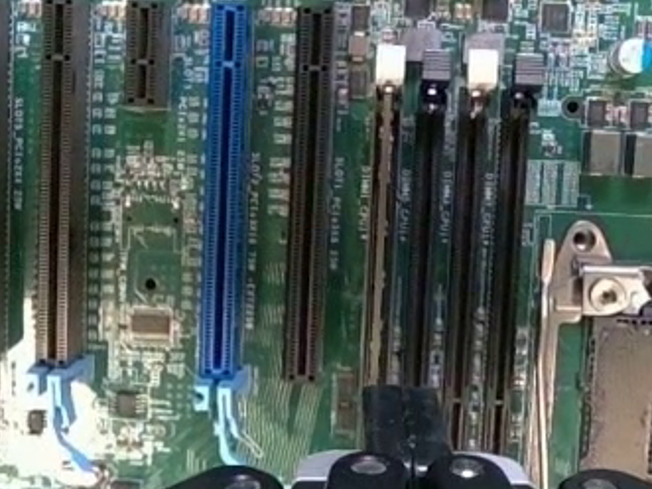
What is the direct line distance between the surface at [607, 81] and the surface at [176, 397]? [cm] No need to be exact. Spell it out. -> Thirteen centimetres
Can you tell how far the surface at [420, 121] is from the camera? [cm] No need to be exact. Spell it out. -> Eighteen centimetres
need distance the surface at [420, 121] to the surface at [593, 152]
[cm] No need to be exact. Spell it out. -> Four centimetres
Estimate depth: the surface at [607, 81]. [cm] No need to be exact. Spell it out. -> Eighteen centimetres
